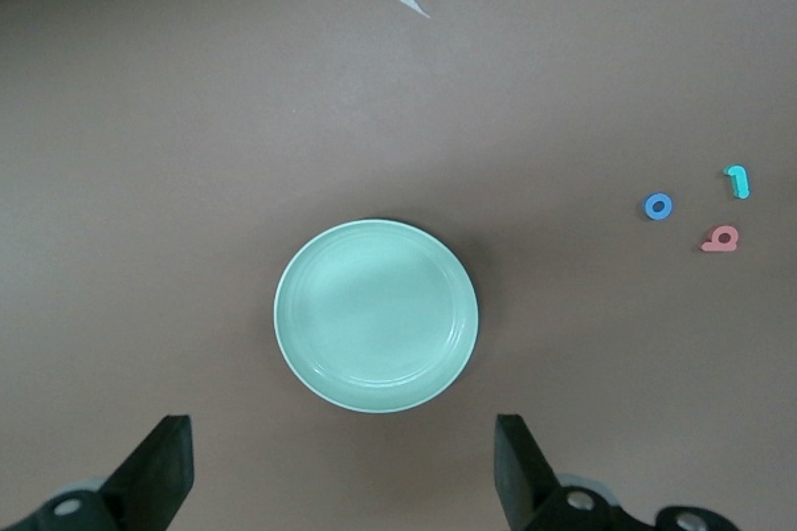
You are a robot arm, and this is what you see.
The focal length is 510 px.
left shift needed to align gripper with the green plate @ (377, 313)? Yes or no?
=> No
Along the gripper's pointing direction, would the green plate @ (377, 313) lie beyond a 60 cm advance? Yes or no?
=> No
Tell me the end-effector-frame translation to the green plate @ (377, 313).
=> Right: 1.0 cm, down: 4.9 cm and forward: 34.4 cm
